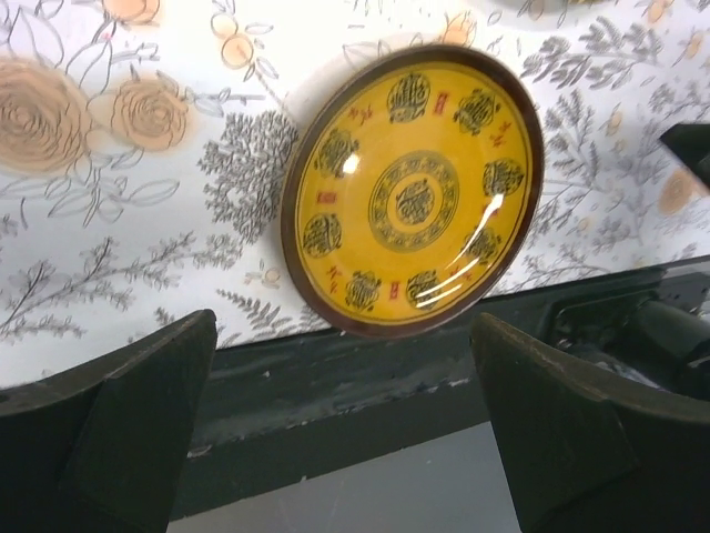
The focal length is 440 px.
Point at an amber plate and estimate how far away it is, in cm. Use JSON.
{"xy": [413, 188], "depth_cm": 22.7}
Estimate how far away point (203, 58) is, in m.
0.167
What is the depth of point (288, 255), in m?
0.199
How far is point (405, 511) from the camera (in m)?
0.372
